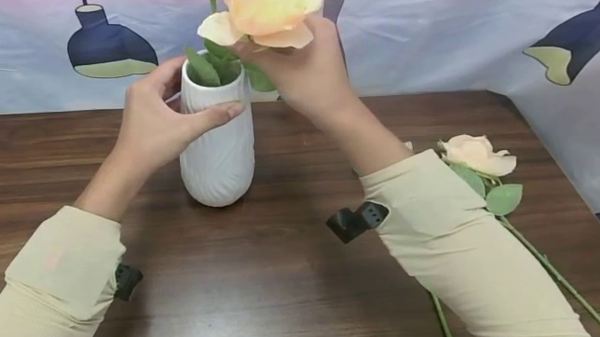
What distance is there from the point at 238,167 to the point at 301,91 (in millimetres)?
174

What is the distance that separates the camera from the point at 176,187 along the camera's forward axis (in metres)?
0.575

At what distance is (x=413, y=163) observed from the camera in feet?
1.114

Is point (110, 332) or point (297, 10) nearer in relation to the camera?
point (297, 10)

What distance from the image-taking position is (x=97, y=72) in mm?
548

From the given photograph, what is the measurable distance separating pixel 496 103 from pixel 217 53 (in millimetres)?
543

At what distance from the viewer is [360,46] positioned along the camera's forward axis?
0.610 metres

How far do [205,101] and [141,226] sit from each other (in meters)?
0.244

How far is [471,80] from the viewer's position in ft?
2.395

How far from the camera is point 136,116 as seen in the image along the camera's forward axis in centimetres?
35.9

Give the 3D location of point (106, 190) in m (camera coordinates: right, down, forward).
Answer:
(-0.158, 0.021, 0.344)

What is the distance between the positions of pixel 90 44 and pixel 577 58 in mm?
625

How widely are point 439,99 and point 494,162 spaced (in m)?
0.204

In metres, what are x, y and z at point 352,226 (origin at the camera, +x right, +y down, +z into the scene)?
(0.044, 0.055, 0.401)

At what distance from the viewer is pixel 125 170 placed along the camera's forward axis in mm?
351

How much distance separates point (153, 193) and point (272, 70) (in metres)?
0.308

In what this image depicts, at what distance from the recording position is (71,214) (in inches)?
12.73

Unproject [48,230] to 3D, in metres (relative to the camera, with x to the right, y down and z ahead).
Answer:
(-0.190, 0.053, 0.313)

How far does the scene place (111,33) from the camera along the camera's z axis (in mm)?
490
